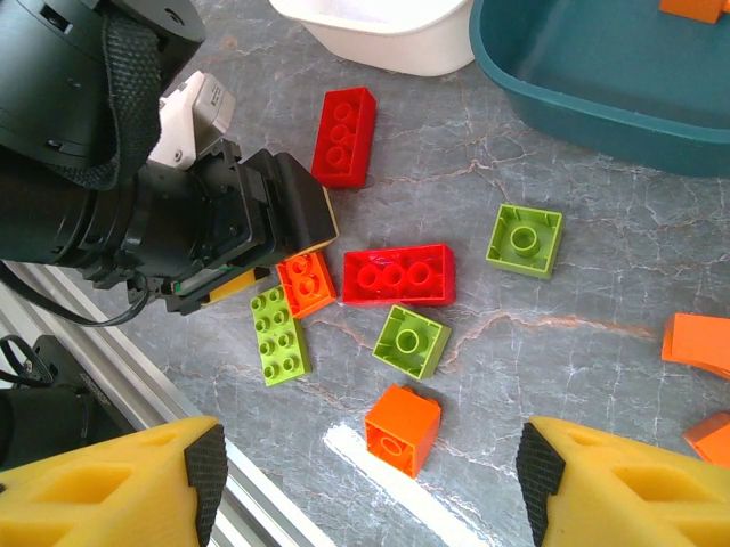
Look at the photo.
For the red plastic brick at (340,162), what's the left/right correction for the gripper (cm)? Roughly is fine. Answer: 2 to the left
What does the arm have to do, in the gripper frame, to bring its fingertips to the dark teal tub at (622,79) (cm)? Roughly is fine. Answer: 14 to the right, 6 up and 20 forward
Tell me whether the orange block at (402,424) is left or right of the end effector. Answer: right
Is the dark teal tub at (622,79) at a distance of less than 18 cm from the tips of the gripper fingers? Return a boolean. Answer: False
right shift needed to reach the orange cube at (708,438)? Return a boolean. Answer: True
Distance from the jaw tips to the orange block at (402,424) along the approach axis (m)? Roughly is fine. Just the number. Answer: 0.10
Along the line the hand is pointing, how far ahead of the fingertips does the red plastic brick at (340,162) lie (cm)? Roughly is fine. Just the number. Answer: 23
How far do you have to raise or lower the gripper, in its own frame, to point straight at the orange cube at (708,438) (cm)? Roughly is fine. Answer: 6 down
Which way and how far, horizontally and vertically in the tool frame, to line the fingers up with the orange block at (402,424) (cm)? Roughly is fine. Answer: 2 to the right and 10 down
